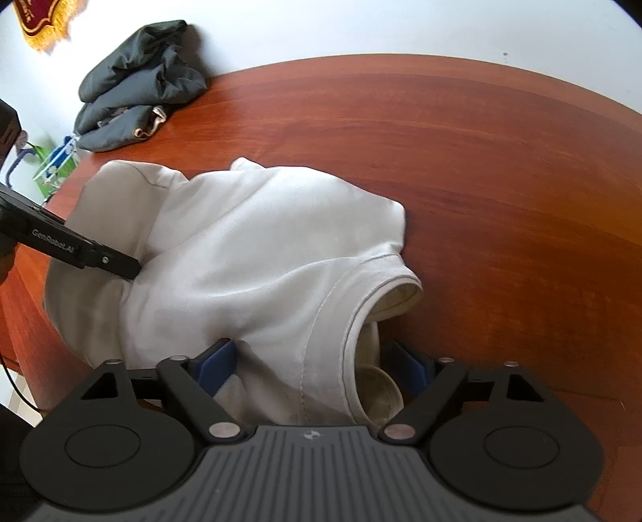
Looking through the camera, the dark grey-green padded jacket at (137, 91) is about 44.2cm away.
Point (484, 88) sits 28.7cm from the camera.
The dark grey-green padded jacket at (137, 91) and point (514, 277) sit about 66.3cm from each other.
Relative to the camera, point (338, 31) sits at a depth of 40.9cm.
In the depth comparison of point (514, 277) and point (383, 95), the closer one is point (514, 277).
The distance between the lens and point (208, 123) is 41.5cm.
